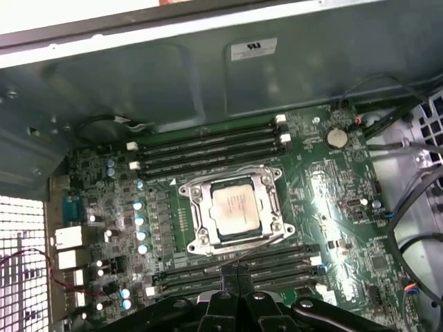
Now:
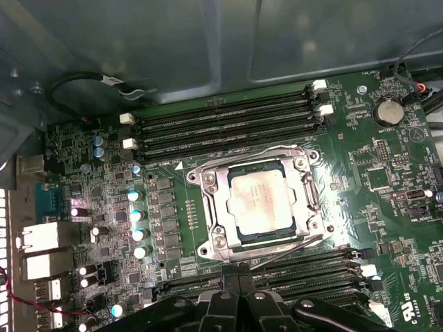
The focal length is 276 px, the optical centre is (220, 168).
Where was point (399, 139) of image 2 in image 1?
[345, 159]
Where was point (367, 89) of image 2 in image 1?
[320, 120]
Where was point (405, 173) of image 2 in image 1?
[349, 186]
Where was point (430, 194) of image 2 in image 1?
[365, 202]
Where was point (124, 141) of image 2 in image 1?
[130, 163]
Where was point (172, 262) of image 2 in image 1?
[167, 256]
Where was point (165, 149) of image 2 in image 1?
[162, 168]
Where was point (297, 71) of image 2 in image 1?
[264, 107]
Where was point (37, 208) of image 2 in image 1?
[63, 215]
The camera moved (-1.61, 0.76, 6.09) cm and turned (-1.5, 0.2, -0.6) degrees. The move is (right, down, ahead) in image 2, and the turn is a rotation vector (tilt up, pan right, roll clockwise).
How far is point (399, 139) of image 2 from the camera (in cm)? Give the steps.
Same point in image 1: (345, 159)
Lens distortion: small
With the camera's turn undone = (345, 159) rotated by (1.5, -0.2, 0.6) degrees = (344, 153)
Disparity in x = 344 − 399 = -55 px
Pixels from centre = 344 − 220 = 124 px
Depth = (focal length × move right − pixels from centre × move ahead) / disparity = (276 × (-1.61) − 124 × 6.09) / (-55) = (-444.36 − 755.16) / (-55) = -1199.52 / (-55) = 21.8 cm
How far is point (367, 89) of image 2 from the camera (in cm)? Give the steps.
Same point in image 1: (320, 120)
Lens distortion: small
With the camera's turn undone = (320, 120) rotated by (1.5, -0.2, 0.6) degrees = (320, 114)
Disparity in x = 320 − 367 = -47 px
Pixels from centre = 320 − 220 = 100 px
Depth = (focal length × move right − pixels from centre × move ahead) / disparity = (276 × (-1.61) − 100 × 6.09) / (-47) = (-444.36 − 609) / (-47) = -1053.36 / (-47) = 22.4 cm
